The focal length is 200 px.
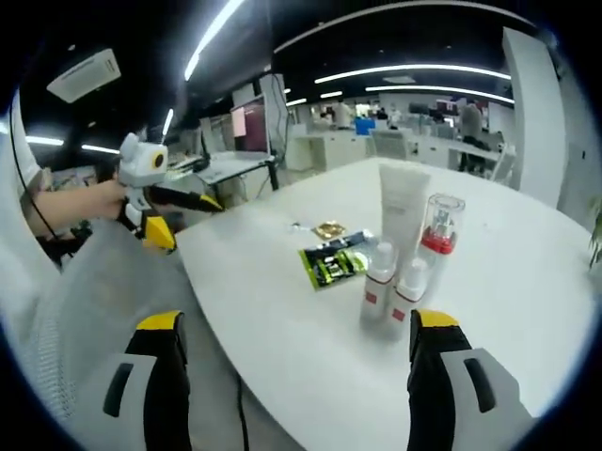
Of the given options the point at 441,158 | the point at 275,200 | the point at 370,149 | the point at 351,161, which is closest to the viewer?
the point at 275,200

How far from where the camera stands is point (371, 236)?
1.345 ft

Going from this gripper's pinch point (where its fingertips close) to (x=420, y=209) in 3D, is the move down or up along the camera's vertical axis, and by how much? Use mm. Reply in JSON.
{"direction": "up", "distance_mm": 73}

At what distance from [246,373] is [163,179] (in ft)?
1.06

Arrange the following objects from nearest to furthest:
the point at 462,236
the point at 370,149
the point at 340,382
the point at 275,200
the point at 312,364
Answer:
the point at 340,382
the point at 312,364
the point at 462,236
the point at 275,200
the point at 370,149

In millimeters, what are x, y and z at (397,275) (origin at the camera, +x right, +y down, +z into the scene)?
(128, 64, 229)

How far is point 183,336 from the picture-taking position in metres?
0.08

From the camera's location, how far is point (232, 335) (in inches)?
9.64

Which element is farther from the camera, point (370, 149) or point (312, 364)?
point (370, 149)

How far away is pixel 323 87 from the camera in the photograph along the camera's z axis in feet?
14.66

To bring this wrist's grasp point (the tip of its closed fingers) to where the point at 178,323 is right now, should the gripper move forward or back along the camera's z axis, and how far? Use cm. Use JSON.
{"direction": "back", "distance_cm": 4.8}

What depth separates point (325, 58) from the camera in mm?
3315

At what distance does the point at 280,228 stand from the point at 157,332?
0.44m

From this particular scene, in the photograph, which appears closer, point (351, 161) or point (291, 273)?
point (291, 273)

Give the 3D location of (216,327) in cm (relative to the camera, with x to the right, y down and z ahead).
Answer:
(-12.3, 15.4, 25.8)

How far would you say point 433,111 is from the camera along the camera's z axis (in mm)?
3464

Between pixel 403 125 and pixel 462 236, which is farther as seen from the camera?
pixel 403 125

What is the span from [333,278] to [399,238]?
0.14 metres

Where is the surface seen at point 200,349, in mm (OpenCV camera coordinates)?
(-140, 178, 224)

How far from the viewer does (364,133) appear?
8.512 ft

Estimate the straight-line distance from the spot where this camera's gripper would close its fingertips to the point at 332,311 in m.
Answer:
0.16

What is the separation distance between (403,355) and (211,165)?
3.190ft

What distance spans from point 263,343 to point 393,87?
19.942 feet

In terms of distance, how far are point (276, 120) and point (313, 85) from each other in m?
5.17

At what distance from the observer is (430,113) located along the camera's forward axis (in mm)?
3551

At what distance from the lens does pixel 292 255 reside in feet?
1.32

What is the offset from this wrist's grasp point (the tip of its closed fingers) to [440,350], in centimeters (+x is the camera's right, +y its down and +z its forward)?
(4.8, -0.4, -7.4)
